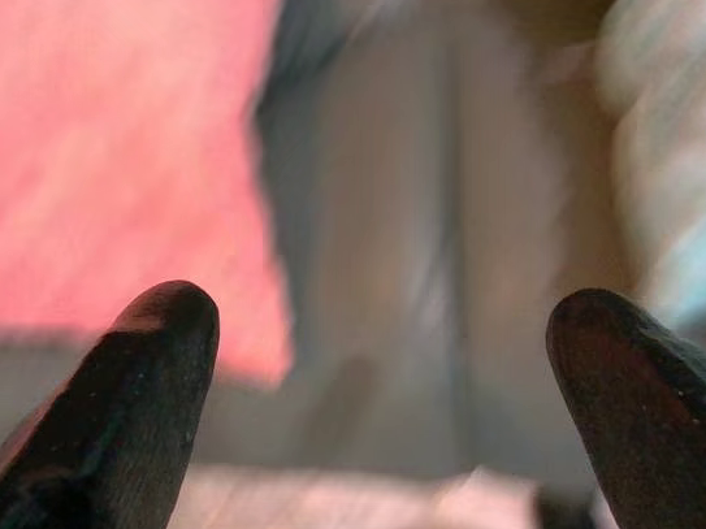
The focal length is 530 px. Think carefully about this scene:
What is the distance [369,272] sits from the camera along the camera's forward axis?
245mm

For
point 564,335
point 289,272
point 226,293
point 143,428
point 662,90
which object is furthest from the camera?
point 289,272

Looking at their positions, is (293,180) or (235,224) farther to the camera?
(293,180)

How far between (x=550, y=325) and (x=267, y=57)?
0.21 metres

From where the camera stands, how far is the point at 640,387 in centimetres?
7.4

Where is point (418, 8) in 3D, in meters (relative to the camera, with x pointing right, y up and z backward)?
(0.037, 0.145, -0.301)

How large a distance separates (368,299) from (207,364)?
0.487ft

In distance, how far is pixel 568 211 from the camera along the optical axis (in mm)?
225

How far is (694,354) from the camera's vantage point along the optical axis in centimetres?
7.3

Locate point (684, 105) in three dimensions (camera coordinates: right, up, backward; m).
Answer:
(0.103, 0.049, -0.164)

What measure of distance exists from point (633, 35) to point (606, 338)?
0.501 feet

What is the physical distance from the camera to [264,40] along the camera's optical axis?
0.26 m

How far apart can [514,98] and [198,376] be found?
21.9 centimetres

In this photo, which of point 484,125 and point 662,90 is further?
point 484,125

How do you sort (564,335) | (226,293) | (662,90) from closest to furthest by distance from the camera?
(564,335) < (662,90) < (226,293)

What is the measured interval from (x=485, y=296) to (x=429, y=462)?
0.08 metres

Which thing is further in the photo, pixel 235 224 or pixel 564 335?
pixel 235 224

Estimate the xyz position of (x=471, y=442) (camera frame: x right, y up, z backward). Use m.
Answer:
(0.053, -0.081, -0.236)

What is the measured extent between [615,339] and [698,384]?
0.047ft

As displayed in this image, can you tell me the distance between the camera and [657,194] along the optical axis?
0.563 ft

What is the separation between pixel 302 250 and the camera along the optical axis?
10.08 inches

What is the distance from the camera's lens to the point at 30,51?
21.0 cm

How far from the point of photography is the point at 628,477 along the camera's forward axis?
77 mm
